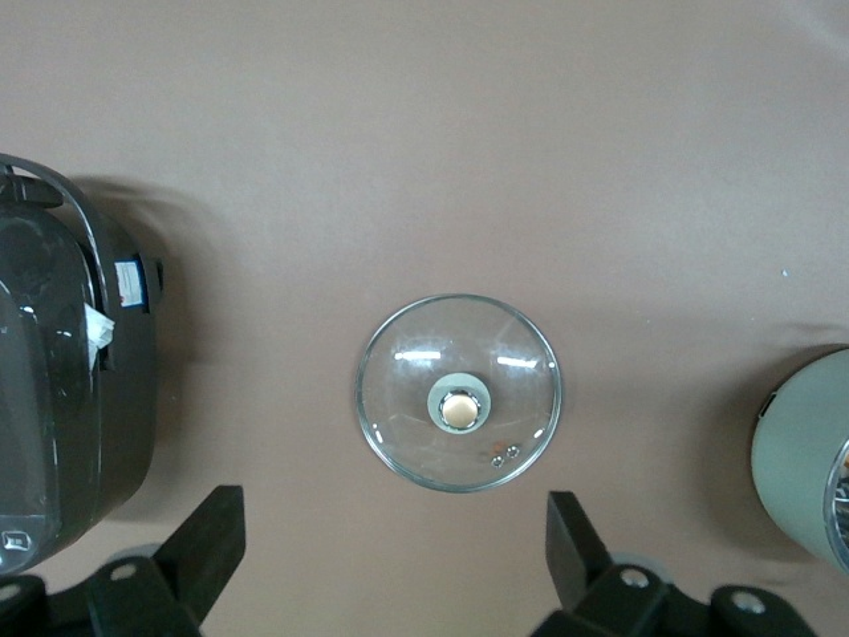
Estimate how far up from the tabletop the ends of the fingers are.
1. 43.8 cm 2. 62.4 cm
1.
